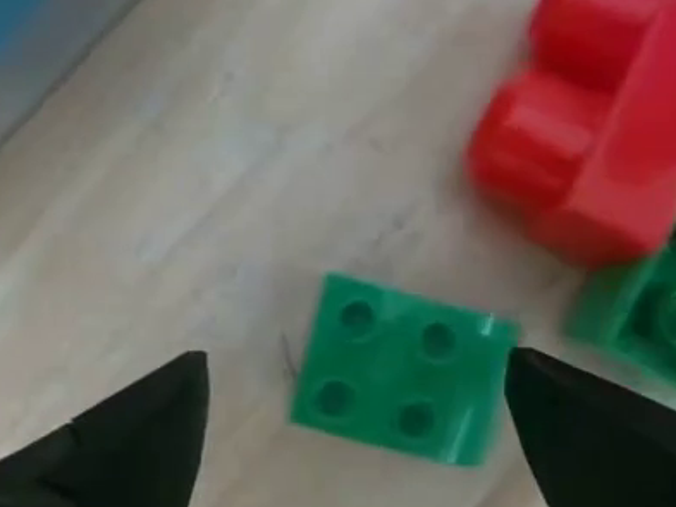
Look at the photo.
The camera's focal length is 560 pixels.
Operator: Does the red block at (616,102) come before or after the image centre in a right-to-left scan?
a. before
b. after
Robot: a.
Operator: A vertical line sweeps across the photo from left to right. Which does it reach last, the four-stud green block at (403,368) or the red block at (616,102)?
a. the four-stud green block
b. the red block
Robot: b.
